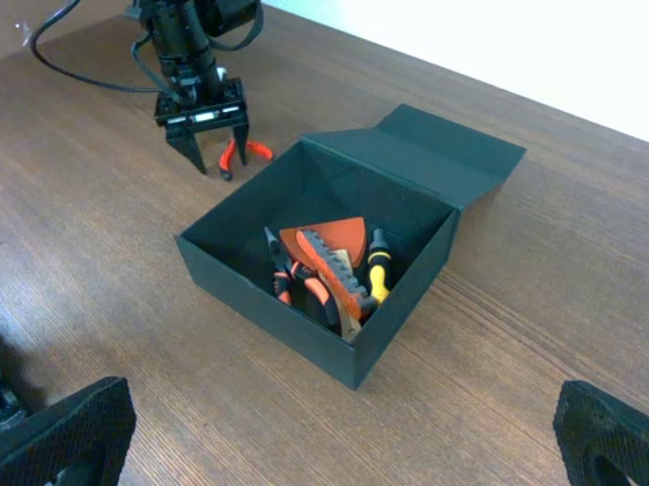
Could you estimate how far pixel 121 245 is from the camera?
1.682ft

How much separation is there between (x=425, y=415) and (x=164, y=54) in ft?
1.429

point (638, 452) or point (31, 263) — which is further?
point (31, 263)

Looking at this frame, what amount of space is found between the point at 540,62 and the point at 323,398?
1.917ft

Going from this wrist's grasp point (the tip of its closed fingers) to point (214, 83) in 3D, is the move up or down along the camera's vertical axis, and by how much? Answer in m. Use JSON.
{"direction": "up", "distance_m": 0.213}

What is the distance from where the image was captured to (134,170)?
0.601 meters

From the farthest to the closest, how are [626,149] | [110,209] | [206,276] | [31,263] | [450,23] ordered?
[450,23]
[626,149]
[110,209]
[31,263]
[206,276]

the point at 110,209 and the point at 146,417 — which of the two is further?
the point at 110,209

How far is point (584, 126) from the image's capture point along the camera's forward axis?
0.634 meters

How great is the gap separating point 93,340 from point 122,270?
3.36 inches

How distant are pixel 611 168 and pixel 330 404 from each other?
0.490 metres

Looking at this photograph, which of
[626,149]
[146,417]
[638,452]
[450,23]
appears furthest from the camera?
[450,23]

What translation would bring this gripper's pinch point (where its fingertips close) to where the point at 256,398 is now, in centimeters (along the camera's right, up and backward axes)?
(-6.3, -10.2, -29.3)

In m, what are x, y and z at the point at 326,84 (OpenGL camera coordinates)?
(0.004, 0.266, -0.732)

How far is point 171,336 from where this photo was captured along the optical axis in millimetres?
431

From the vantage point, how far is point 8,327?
0.447m

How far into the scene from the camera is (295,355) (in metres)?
0.413

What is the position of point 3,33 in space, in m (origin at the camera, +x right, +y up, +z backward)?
(-0.585, 0.384, -0.818)

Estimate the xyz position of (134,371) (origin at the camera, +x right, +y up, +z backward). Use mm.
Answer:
(-174, -119, -409)

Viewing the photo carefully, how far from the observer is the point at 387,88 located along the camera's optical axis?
717mm

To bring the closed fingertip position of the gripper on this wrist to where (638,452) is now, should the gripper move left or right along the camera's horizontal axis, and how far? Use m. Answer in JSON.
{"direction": "right", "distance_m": 0.046}

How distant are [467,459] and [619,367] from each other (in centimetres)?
17.3

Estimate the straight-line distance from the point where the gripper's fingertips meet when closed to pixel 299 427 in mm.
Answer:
301

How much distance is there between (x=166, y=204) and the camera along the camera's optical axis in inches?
21.82

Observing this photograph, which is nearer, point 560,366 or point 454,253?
point 560,366

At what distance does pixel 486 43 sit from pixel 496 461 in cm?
61.0

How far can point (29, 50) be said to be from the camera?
2.786ft
